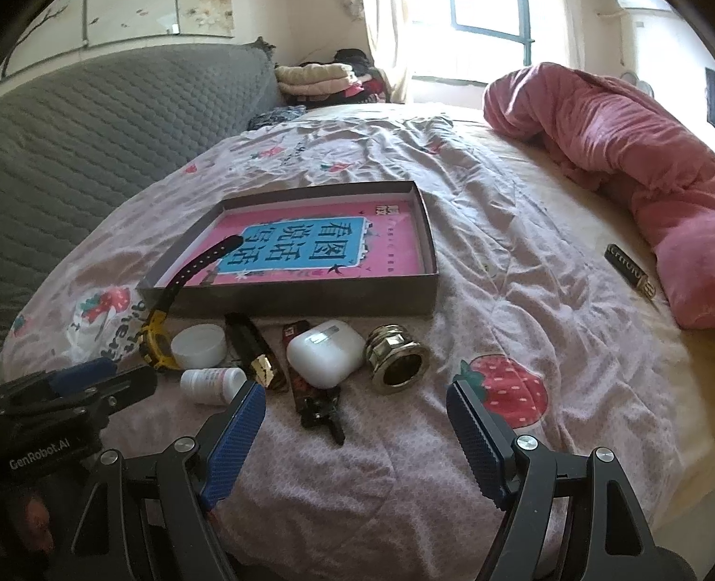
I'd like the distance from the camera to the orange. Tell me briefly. The camera can't see the orange from here.
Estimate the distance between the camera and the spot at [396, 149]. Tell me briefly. 61.4 cm, roughly.
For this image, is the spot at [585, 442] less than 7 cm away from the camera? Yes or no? No.
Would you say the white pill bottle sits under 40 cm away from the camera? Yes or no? Yes.
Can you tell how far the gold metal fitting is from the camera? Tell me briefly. About 18.9 cm.
